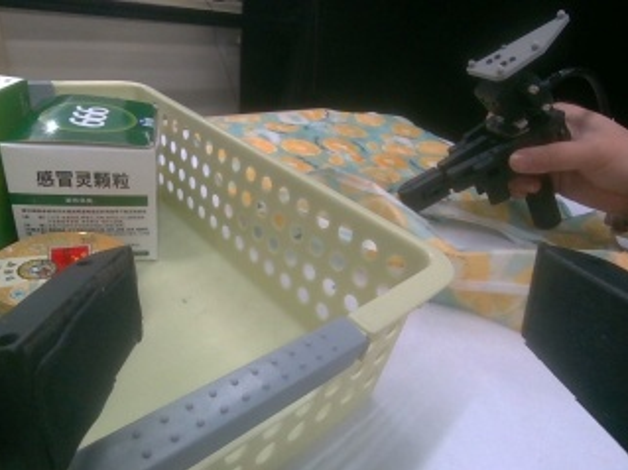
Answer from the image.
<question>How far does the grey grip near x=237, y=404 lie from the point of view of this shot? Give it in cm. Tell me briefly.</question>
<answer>Its depth is about 9.5 cm.</answer>
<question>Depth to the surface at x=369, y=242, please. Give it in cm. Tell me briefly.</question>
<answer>Maybe 19.9 cm.</answer>
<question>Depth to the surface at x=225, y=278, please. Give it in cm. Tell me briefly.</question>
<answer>Roughly 26.6 cm from the viewpoint.</answer>
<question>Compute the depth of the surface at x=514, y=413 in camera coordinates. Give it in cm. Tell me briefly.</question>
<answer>22.0 cm, roughly.</answer>
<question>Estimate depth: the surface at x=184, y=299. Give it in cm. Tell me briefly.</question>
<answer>The surface at x=184, y=299 sits about 24.2 cm away.</answer>
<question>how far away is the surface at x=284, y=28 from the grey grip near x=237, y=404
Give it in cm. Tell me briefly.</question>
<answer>Straight line: 147.4 cm.</answer>
